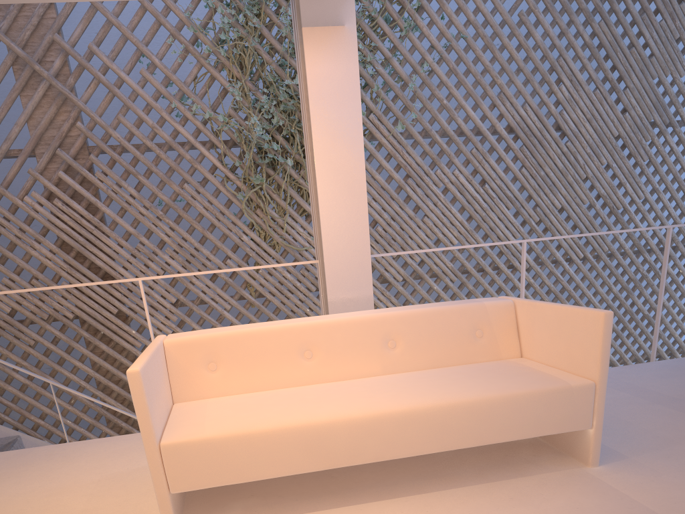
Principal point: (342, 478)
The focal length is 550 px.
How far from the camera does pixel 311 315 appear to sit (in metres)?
3.30

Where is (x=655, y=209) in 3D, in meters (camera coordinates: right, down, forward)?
(2.14, -1.83, 3.75)

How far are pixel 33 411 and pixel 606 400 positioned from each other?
4377mm

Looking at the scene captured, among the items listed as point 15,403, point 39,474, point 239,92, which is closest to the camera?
point 39,474

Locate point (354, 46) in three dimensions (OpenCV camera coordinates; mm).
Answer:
(34, -1185, 1511)

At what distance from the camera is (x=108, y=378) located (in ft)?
10.3

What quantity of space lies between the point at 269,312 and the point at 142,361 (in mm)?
2267

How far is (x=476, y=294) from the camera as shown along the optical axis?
3.57 metres

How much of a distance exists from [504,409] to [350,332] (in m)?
0.47

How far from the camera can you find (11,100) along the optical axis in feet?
8.50

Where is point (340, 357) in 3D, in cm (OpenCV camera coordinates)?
(-1, -31, 141)

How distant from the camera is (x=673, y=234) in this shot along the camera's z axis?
3857mm

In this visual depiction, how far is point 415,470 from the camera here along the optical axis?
4.44 feet

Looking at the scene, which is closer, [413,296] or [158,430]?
[158,430]

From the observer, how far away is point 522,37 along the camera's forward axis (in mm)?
3112

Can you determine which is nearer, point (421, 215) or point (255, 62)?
point (255, 62)

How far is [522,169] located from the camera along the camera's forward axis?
3.37m

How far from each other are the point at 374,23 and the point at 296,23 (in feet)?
5.95

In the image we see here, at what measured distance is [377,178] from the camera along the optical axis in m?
3.14

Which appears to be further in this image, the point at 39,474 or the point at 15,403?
the point at 15,403

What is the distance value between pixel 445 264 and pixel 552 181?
86cm

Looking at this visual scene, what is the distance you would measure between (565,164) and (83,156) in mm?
2810

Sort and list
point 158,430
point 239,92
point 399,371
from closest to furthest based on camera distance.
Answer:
point 158,430 < point 399,371 < point 239,92
